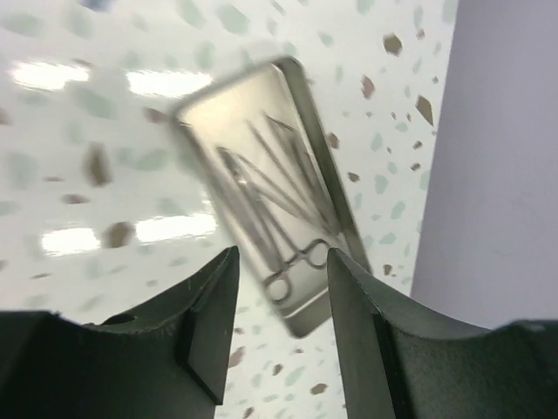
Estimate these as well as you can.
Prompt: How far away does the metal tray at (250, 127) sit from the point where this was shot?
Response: 23.7 cm

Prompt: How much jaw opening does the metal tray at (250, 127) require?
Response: 9.0 cm

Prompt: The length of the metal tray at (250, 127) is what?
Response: 20.0 cm

